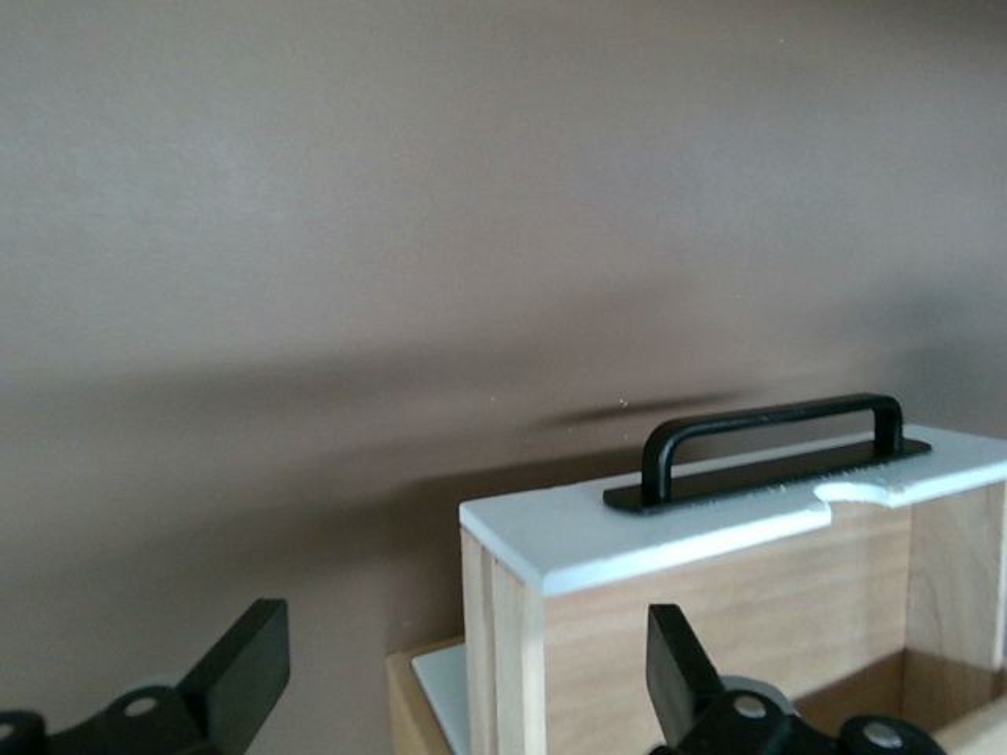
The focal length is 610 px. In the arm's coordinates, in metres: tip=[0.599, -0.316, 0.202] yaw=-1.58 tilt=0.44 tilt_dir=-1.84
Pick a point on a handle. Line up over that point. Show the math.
Handle: pixel (672, 433)
Where the gripper would land: (338, 430)
Error right in the image ≈ 0.131 m
Error up in the image ≈ 0.013 m
Image right, in the arm's axes = (cos(yaw), sin(yaw)) = (cos(-1.58), sin(-1.58)) = (-0.009, -1.000)
Image up, in the arm's axes = (-sin(yaw), cos(yaw)) = (1.000, -0.009)
Move = error right × image right + error up × image up = 0.131 × (-0.009, -1.000) + 0.013 × (1.000, -0.009) = (0.012, -0.131) m
New position = tip + move = (0.599, -0.316) + (0.012, -0.131) = (0.611, -0.447) m
Distance to move = √(0.012² + (-0.131)²) = 0.132 m
Already lined up (within 0.02 m)? 0.132 ≥ 0.02, so no
